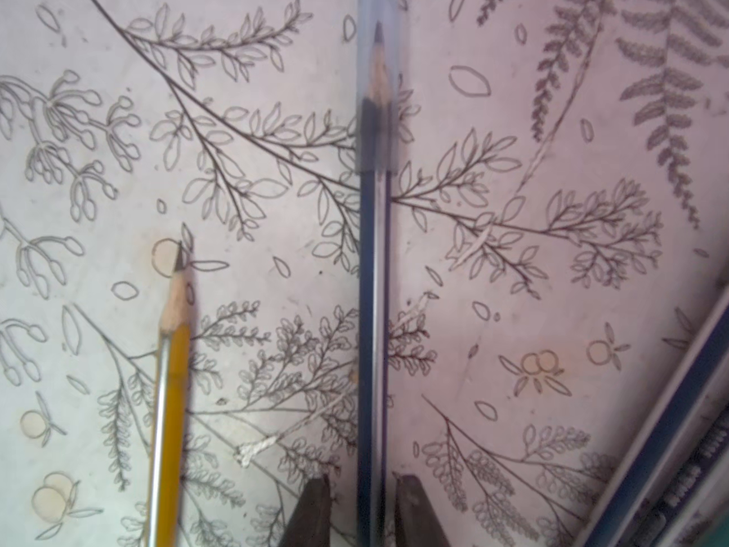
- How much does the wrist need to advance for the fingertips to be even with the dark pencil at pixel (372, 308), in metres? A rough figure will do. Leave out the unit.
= 0.02
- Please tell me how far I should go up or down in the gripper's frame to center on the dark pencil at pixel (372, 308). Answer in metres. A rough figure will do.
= up 0.04
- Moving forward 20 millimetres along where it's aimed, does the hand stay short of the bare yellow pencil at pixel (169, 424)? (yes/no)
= No
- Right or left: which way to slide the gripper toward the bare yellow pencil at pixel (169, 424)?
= left
